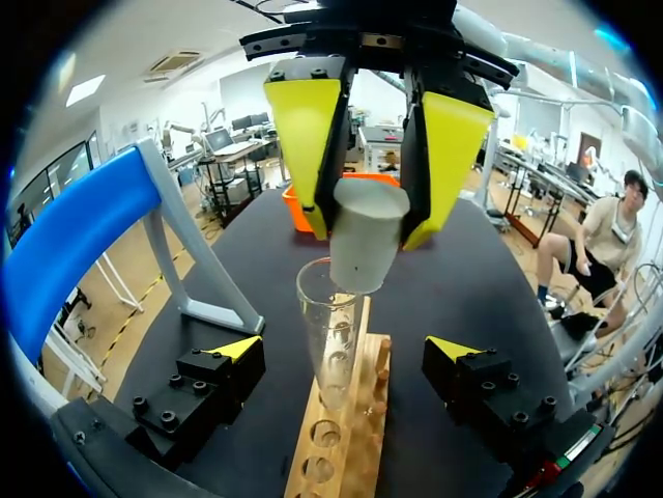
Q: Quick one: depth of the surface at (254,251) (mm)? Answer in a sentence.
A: The depth at the surface at (254,251) is 422 mm.
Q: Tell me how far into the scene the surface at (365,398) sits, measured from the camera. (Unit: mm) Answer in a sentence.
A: The surface at (365,398) appears at a camera distance of 194 mm.
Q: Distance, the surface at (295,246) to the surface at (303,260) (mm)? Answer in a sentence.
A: The distance of the surface at (295,246) from the surface at (303,260) is about 51 mm.
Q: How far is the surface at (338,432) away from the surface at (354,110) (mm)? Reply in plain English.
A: Straight-line distance, the surface at (338,432) to the surface at (354,110): 4334 mm.
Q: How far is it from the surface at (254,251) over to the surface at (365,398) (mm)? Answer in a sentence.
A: In the real scene, the surface at (254,251) and the surface at (365,398) are separated by 343 mm, point to point.
